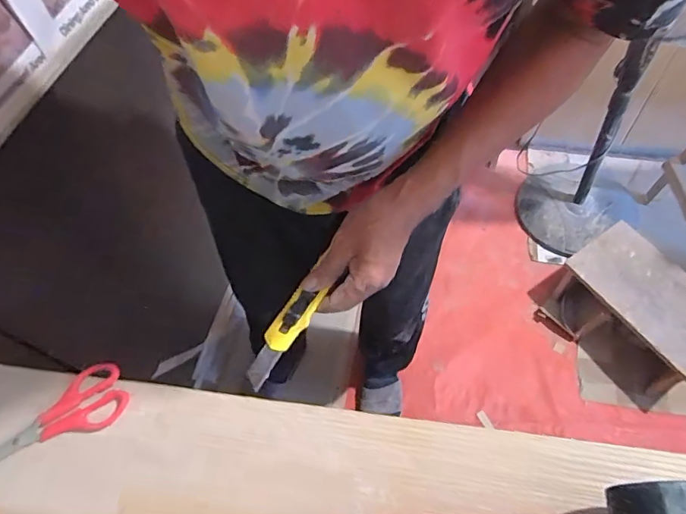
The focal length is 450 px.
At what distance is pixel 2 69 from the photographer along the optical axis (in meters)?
0.569

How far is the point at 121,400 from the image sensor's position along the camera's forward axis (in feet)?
1.307

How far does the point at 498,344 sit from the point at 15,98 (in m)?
1.169

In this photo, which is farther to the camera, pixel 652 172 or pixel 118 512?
pixel 652 172

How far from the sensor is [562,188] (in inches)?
58.07

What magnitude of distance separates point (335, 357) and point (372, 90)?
1.074m

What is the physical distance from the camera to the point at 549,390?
1148 millimetres

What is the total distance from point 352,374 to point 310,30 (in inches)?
43.46

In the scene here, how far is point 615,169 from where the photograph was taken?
5.130 ft

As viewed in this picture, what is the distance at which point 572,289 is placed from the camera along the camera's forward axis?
1261 mm

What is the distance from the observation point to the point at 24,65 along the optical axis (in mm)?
594

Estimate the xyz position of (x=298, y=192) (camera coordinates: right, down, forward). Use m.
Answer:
(-0.047, -0.073, 0.519)

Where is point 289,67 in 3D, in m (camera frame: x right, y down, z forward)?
(-0.030, -0.114, 0.277)

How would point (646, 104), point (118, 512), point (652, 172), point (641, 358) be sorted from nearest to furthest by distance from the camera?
point (118, 512) < point (641, 358) < point (646, 104) < point (652, 172)

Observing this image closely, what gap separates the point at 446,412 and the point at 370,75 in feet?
3.391

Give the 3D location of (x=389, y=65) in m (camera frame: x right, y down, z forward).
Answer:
(0.031, -0.123, 0.288)

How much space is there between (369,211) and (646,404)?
43.66 inches

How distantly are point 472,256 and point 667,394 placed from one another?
663 millimetres

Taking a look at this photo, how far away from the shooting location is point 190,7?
239mm

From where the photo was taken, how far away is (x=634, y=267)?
109.4 centimetres

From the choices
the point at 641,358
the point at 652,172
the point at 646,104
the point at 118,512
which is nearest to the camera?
the point at 118,512

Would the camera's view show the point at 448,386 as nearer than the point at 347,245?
No

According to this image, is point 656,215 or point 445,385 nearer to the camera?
point 445,385
